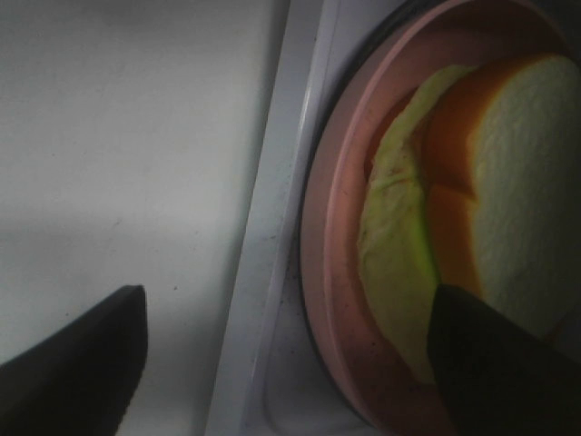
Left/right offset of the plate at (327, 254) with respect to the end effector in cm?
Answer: Right 1.3 centimeters
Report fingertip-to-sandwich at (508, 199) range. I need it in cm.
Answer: Roughly 12.3 centimeters
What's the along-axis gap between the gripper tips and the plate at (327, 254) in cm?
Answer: Roughly 3.9 centimeters
